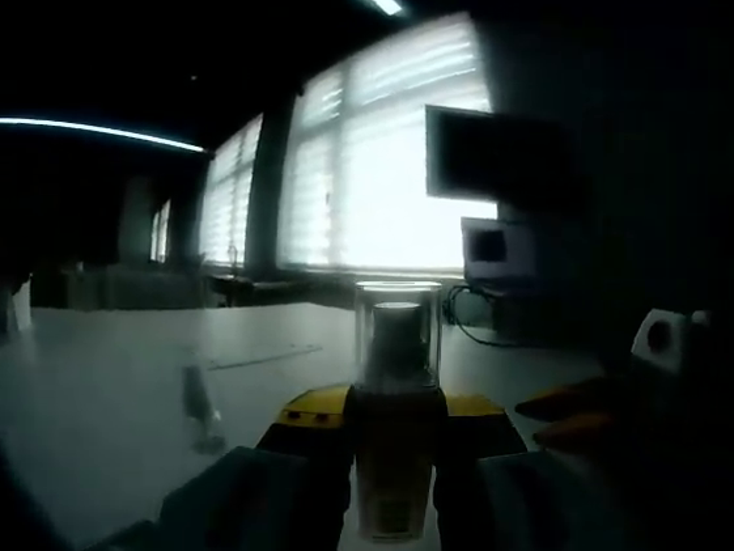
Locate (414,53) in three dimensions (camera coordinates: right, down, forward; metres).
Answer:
(0.320, -1.604, 1.513)

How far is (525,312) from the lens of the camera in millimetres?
1042

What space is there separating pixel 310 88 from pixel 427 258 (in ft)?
6.69

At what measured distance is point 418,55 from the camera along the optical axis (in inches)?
58.82

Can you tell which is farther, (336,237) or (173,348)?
(336,237)

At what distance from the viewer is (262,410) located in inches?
11.79

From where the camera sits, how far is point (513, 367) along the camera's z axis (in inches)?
17.76

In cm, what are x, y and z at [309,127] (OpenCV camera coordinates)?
(-51.6, -128.2, 214.7)

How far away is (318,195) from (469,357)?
1.77 meters

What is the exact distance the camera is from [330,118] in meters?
1.99

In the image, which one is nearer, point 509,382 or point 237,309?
point 509,382

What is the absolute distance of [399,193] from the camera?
158.5 centimetres

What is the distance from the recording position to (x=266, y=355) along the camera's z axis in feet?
1.68

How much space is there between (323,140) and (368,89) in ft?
1.78

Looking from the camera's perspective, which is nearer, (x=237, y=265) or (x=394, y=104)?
(x=394, y=104)

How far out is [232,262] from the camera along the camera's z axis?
2869 millimetres

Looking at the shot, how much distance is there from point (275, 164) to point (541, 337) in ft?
8.37
